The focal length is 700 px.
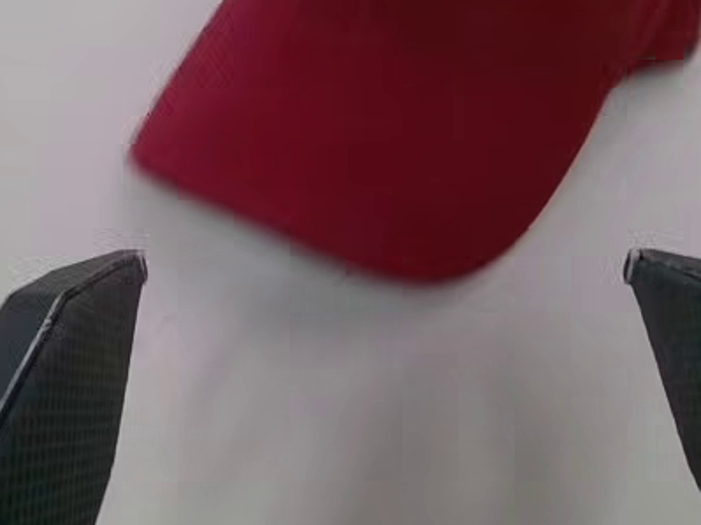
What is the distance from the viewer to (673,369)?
9.5 cm

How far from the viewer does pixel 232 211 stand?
23.5 cm

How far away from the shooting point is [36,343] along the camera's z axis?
0.218 ft

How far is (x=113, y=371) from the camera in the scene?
0.084 meters

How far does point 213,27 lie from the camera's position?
272 millimetres

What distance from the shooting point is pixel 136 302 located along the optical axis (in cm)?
9.5
